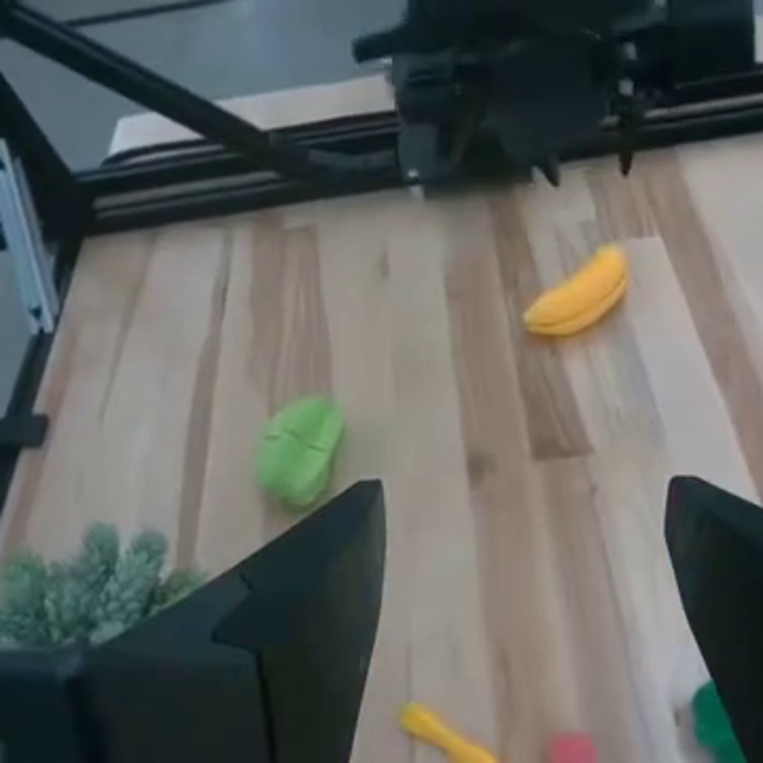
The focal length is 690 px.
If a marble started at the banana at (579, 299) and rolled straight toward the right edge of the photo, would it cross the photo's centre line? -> No
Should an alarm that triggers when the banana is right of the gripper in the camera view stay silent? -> No
